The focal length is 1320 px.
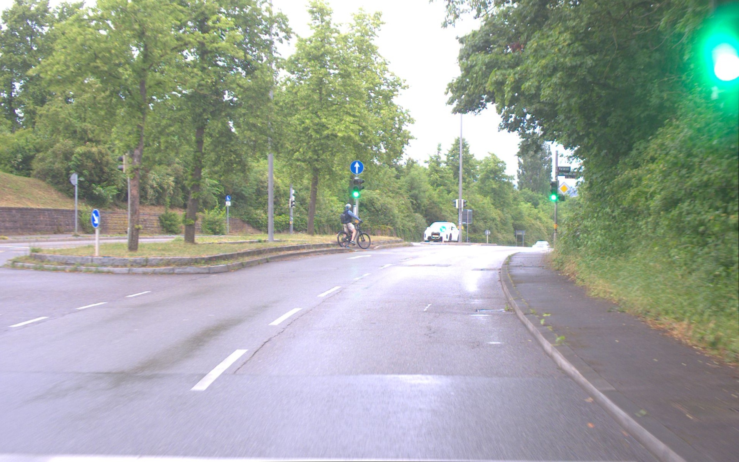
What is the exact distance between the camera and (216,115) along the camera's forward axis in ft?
125

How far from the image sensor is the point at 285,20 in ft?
130

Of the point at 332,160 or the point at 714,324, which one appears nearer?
the point at 714,324

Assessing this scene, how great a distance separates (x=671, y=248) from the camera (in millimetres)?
20144

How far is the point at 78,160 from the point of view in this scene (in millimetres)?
71047

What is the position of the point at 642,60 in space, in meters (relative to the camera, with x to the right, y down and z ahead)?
(5.27, -3.14, 25.19)

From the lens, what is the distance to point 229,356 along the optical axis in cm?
1351

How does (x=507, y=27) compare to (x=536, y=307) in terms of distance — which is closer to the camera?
(x=536, y=307)

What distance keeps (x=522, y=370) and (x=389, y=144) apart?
55999 millimetres

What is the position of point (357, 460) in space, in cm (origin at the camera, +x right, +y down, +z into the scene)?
(-6, 143, 813)

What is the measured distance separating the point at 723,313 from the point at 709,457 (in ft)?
22.2

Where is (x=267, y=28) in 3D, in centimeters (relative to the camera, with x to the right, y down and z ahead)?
(-290, -570, 3829)

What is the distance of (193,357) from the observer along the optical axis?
13523 millimetres

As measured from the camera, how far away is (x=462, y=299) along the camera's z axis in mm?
22495

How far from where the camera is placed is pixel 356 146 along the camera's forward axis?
5712 centimetres

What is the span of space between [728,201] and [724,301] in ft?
11.5

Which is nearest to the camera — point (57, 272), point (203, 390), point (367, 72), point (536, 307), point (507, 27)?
point (203, 390)

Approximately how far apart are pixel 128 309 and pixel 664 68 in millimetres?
11168

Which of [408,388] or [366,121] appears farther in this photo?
[366,121]

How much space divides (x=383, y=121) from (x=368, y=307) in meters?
39.6

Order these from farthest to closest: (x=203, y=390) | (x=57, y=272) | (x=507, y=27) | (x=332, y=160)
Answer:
(x=332, y=160) → (x=507, y=27) → (x=57, y=272) → (x=203, y=390)

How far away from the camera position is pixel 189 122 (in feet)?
121

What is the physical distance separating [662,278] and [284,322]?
5.40m
